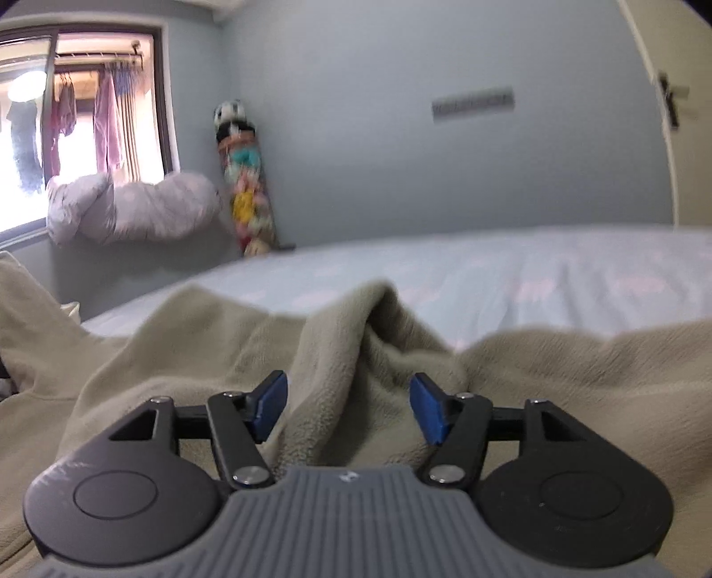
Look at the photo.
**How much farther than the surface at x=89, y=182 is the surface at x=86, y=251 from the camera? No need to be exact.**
0.2 meters

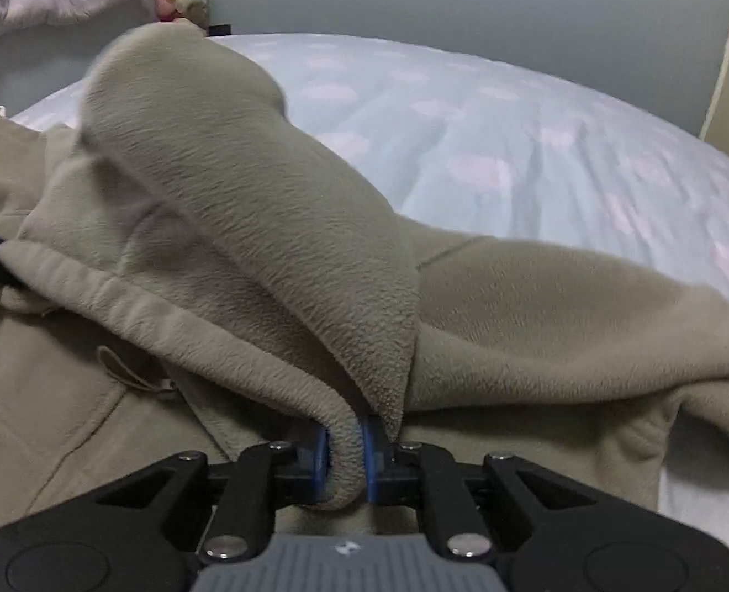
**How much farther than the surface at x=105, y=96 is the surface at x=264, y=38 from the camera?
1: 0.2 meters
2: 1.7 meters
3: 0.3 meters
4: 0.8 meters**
4

